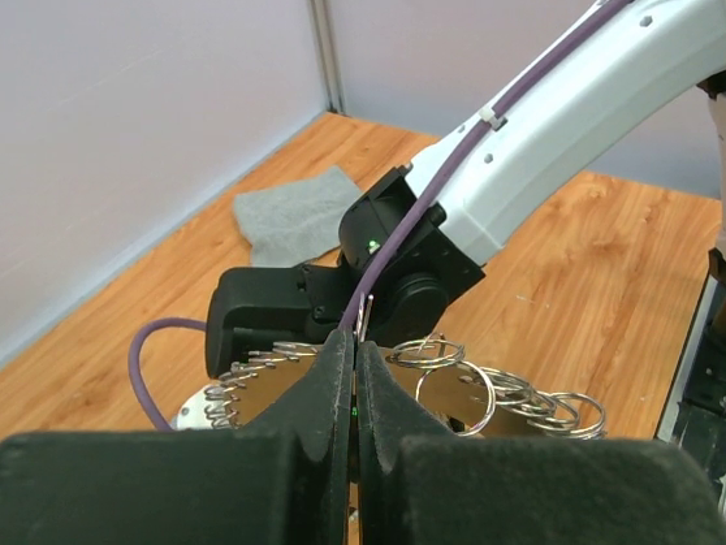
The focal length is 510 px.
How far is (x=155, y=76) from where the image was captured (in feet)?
2.401

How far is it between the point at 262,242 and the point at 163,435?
2.309 feet

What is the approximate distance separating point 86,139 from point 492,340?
0.590 meters

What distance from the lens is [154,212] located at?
2.630 ft

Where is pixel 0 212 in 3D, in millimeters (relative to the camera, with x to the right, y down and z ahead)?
(-450, -74, 619)

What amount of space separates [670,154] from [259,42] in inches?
26.88

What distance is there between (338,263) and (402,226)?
82 millimetres

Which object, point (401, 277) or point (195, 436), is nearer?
point (195, 436)

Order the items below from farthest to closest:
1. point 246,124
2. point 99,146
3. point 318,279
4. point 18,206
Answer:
point 246,124, point 99,146, point 18,206, point 318,279

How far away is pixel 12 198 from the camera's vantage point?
0.625 m

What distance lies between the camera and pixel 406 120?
100.5 centimetres

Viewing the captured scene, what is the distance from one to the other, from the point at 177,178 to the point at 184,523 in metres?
0.855

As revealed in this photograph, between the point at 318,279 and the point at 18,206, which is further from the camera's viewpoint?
the point at 18,206

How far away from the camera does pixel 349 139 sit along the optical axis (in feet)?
3.099

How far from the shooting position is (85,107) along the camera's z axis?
665 mm

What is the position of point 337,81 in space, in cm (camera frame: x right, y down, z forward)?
(-5.2, -38.6, 103.1)

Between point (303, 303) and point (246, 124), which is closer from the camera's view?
point (303, 303)

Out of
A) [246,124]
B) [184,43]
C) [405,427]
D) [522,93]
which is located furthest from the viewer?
[246,124]

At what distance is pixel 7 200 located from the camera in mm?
622

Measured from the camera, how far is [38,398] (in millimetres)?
606

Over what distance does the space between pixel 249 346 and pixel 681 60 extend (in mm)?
267

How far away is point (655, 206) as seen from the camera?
71.5 cm

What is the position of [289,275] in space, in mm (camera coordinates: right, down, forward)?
(-46, 2, 319)
